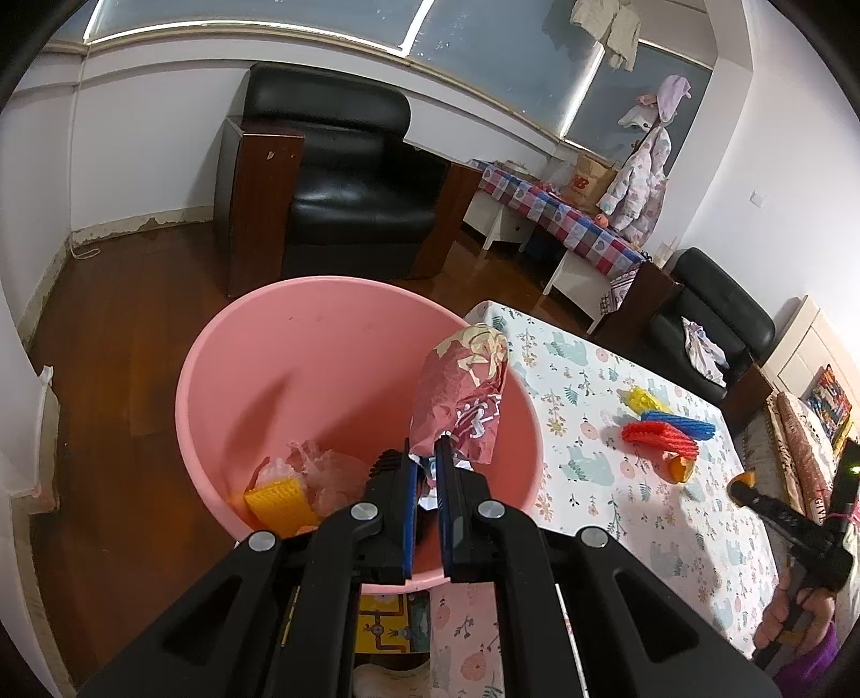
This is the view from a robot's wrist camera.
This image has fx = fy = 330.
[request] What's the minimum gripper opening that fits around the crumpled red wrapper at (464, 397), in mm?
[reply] Roughly 38 mm.
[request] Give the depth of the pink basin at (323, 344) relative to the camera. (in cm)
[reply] Roughly 27.8 cm.
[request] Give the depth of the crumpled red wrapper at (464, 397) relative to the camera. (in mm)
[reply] Roughly 130 mm.
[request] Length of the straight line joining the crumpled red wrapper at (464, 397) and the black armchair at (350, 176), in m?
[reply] Roughly 1.335 m.
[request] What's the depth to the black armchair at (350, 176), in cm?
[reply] Roughly 116.4 cm.
